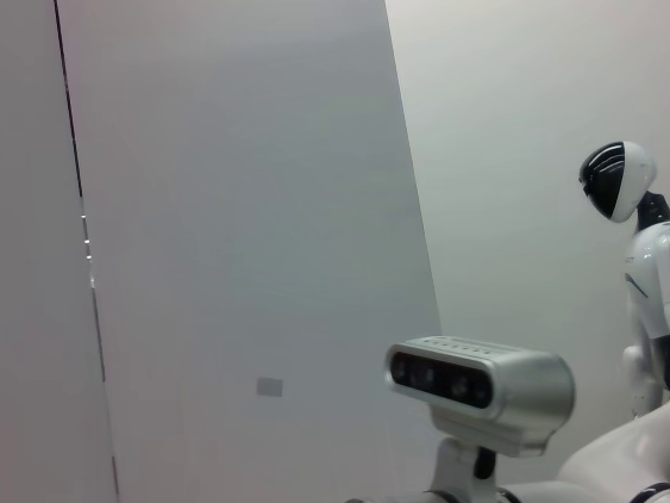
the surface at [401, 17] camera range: 279 centimeters
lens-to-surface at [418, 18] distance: 278 centimeters
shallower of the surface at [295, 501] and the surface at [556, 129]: the surface at [295, 501]
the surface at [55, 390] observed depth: 75 centimeters
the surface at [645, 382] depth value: 216 centimeters
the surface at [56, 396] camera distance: 75 centimeters
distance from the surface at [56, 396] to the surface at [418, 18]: 236 centimeters
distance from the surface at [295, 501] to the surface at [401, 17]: 232 centimeters
